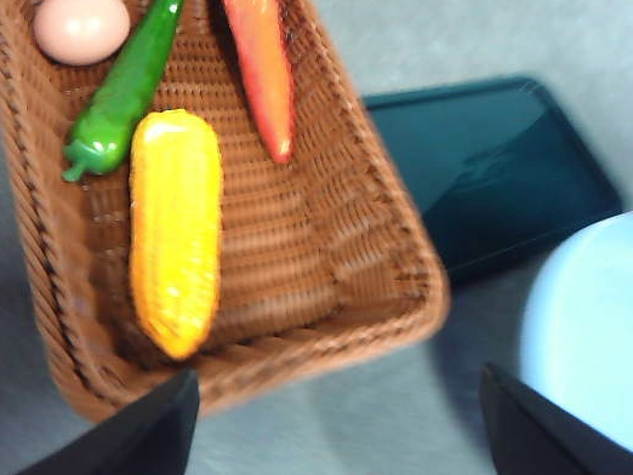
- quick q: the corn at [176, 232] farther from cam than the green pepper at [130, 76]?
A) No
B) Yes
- A
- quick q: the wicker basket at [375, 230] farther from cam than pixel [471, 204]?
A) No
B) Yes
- A
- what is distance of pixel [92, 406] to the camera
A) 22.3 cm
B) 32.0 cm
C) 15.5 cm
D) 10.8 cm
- A
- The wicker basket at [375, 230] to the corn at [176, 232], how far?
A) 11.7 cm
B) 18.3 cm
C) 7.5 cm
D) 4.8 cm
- A
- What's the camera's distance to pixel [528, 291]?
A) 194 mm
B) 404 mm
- B
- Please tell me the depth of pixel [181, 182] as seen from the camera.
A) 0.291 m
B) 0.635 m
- A
